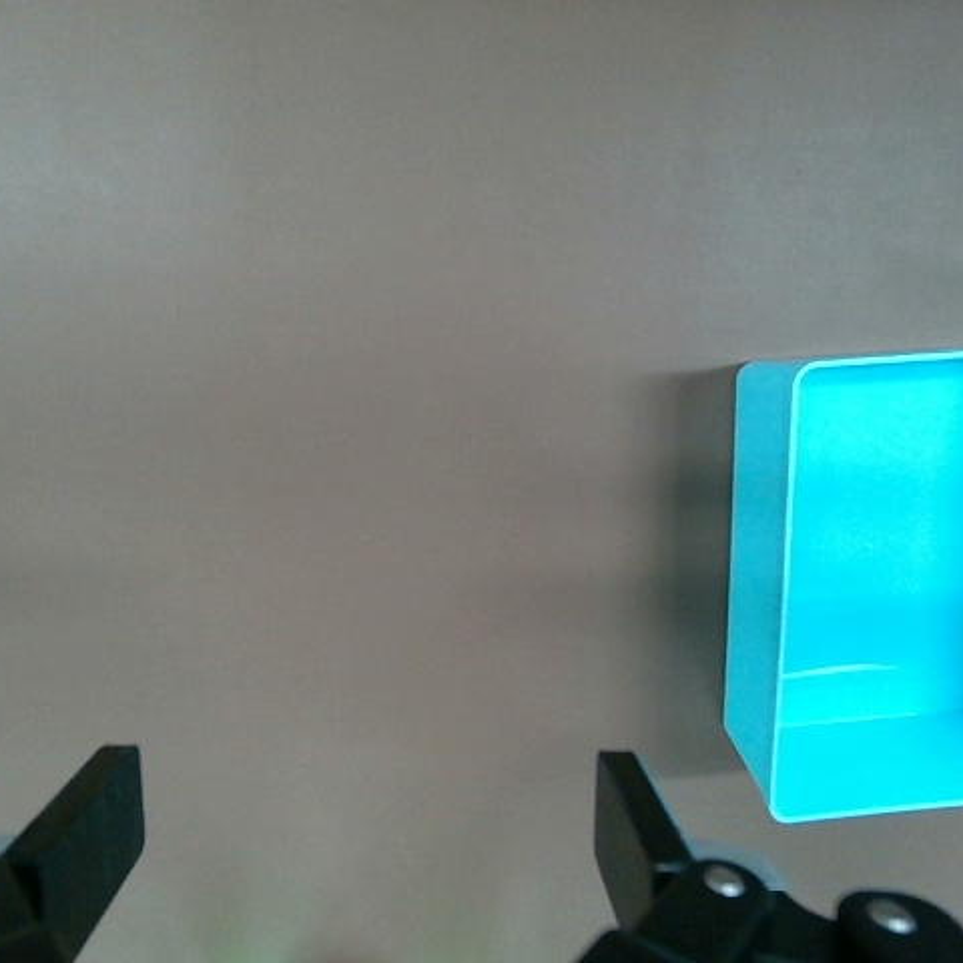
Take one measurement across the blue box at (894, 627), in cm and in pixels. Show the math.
Actual size ≈ 32.3 cm
Edge pixels: (894, 356), (894, 809)
Apparent size = 809 − 356 = 453 px
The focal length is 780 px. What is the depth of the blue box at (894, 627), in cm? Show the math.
Distance = focal length × actual size ÷ apparent size = 780 × 32.3 ÷ 453 = 55.6 cm
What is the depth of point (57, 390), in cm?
54.2
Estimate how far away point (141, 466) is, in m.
0.56
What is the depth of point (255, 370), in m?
0.55
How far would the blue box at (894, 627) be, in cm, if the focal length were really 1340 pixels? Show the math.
Distance = focal length × actual size ÷ apparent size = 1340 × 32.3 ÷ 453 = 95.5 cm
